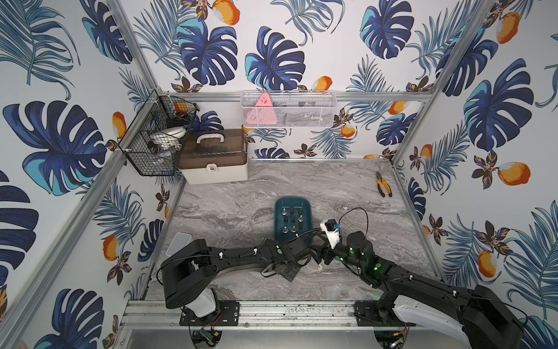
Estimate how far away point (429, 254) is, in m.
0.930
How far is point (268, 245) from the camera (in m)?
0.603
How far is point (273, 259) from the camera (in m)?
0.579
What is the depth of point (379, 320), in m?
0.737
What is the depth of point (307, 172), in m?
1.199
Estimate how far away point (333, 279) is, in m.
0.842
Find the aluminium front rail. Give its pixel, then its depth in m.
(326, 315), 0.772 m
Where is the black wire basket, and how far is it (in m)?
(152, 142), 0.860 m
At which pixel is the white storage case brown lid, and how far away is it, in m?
(211, 156), 1.041 m
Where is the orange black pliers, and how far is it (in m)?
(381, 182), 1.132 m
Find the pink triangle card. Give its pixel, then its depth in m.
(264, 109), 0.942 m
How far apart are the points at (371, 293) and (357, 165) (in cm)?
66.8
